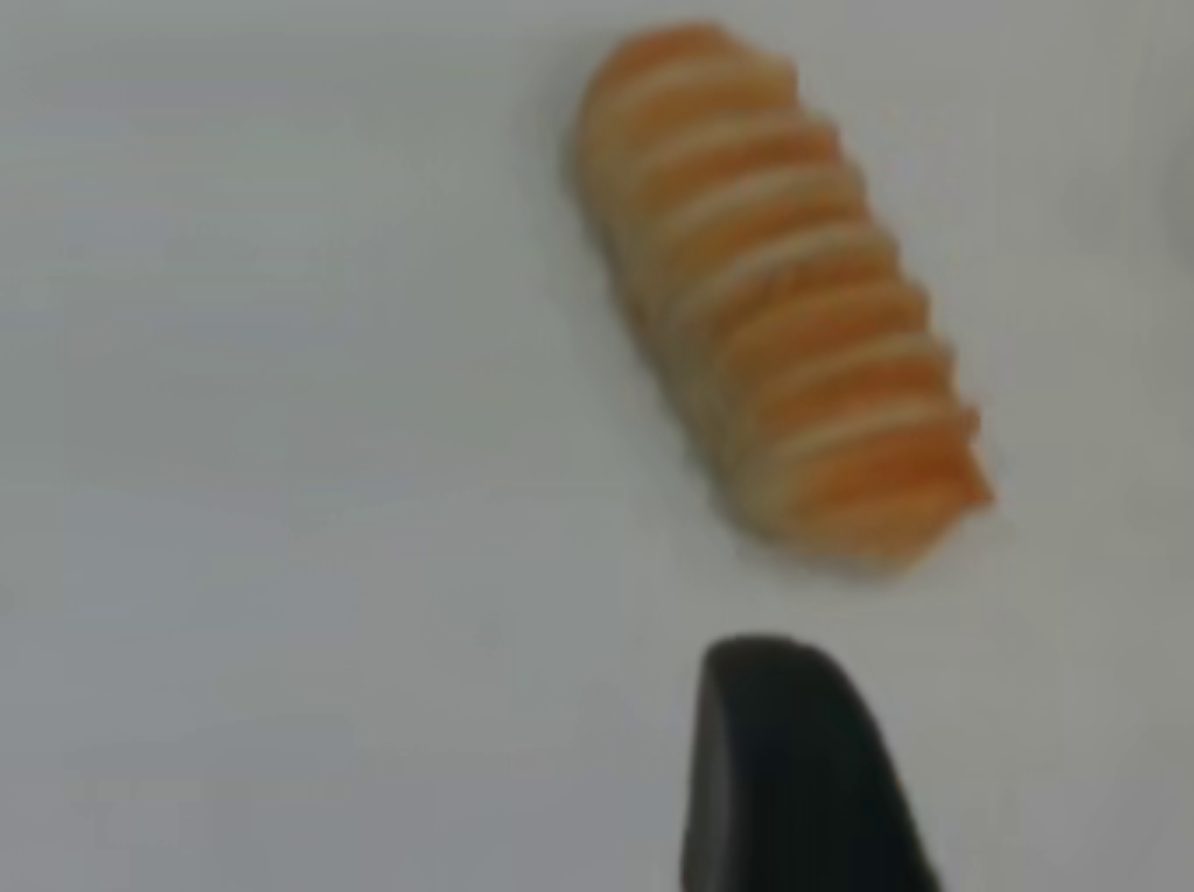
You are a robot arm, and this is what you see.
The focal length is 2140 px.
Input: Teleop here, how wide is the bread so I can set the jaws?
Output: From the image, the width of the bread is estimated at 7 centimeters.
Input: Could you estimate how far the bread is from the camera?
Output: In camera coordinates, the bread has a depth of 51 centimeters.
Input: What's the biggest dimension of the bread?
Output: At full length, the bread measures close to 15 centimeters.
